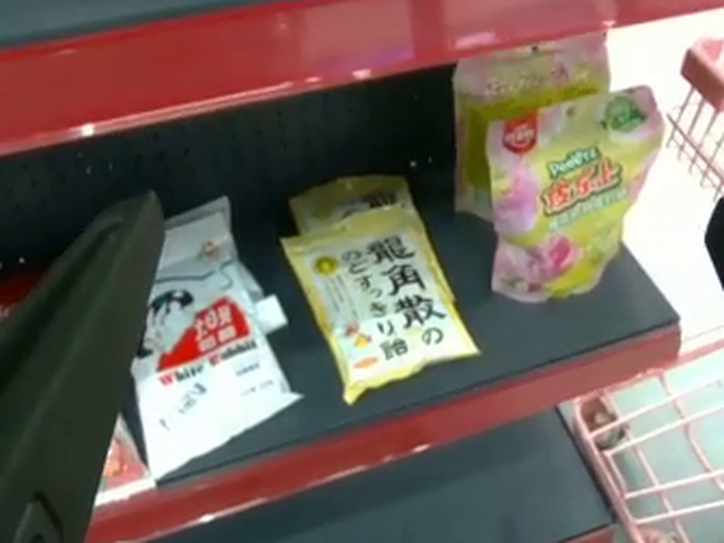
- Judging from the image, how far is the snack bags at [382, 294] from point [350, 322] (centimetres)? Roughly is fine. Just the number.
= 4
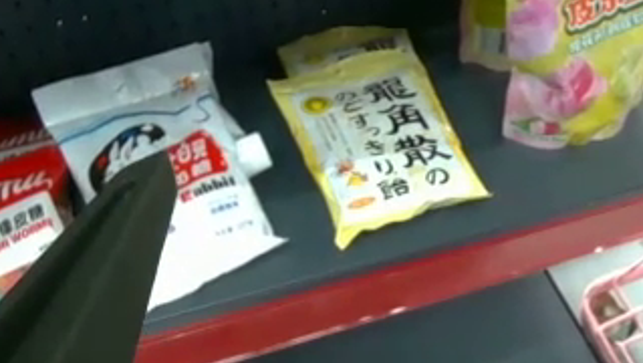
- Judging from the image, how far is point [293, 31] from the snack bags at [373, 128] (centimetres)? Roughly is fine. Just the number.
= 17
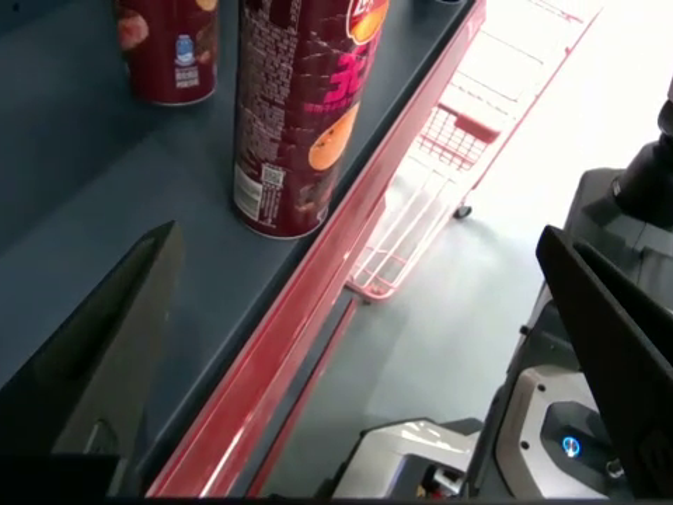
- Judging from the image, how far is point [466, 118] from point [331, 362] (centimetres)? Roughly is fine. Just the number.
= 72
